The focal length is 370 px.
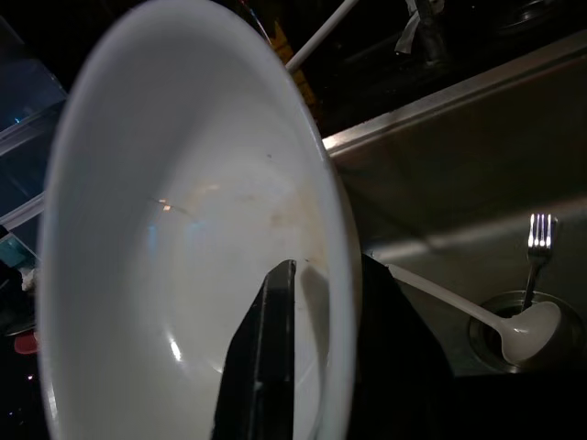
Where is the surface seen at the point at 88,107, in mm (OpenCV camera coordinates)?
(-70, -36, 126)

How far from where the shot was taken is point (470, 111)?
0.41m

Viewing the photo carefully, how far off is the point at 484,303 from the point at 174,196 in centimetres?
39.9

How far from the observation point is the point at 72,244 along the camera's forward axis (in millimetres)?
150

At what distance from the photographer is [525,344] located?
35.4 cm

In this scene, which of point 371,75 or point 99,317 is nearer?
point 99,317

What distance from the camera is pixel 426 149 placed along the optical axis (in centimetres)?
44.5

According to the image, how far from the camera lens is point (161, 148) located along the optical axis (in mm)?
137

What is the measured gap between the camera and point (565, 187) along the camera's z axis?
421 millimetres

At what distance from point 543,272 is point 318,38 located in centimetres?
35.3

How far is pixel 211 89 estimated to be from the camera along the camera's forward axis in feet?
0.36

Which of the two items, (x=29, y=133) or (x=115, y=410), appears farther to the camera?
(x=29, y=133)

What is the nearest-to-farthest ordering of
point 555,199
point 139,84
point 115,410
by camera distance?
point 139,84, point 115,410, point 555,199

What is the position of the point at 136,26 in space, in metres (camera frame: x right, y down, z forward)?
(-0.041, -0.049, 0.097)

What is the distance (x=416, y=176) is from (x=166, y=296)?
15.15 inches

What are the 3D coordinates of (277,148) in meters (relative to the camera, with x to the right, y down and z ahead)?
(-0.005, -0.020, 0.113)

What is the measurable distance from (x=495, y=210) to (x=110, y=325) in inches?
17.99

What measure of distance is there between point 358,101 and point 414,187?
0.14m

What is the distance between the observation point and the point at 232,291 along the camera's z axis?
0.14m

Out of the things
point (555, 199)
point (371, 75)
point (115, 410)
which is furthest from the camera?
point (371, 75)

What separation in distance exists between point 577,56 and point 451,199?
0.630ft

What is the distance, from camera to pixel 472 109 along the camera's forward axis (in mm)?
407
